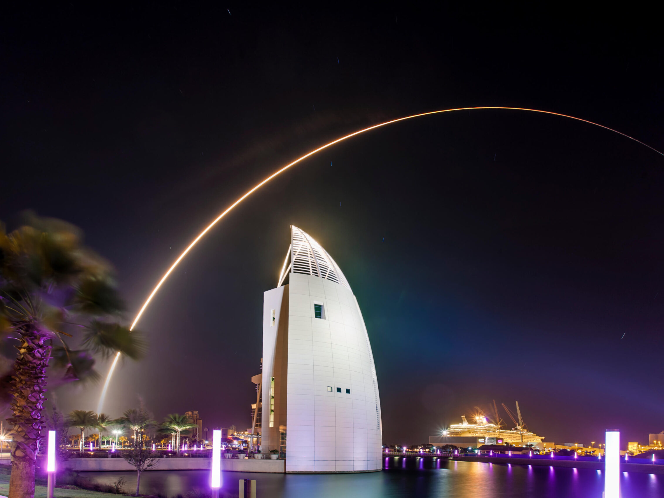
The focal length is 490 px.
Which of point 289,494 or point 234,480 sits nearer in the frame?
point 289,494

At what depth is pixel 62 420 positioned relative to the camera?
108 feet

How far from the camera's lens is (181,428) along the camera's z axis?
57.2 metres

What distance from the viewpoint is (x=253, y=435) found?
39.2m

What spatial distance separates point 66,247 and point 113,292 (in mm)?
1856

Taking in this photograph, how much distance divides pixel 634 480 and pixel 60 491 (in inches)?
1488

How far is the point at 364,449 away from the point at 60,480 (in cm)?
2040

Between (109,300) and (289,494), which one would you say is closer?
(109,300)

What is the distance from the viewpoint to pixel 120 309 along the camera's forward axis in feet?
46.4

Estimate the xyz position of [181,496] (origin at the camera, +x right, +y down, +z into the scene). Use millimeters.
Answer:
(-5970, 9867, 19638)

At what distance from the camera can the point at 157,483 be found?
26869 mm

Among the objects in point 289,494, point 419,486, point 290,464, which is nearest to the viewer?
point 289,494

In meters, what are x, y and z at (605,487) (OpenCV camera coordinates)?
(3.64, 3.18, 6.41)

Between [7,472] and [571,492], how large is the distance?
98.9ft

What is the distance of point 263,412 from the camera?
125 ft

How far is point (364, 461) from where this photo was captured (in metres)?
36.3

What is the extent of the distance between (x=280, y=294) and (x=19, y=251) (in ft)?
89.2

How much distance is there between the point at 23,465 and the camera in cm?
1244

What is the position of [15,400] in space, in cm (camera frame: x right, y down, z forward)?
(-821, 395, 1296)

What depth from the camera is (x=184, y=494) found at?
67.3ft

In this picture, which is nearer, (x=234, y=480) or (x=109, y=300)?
(x=109, y=300)

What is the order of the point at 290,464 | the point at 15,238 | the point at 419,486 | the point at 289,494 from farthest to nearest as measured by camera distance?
the point at 290,464 → the point at 419,486 → the point at 289,494 → the point at 15,238

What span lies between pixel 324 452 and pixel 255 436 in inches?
332
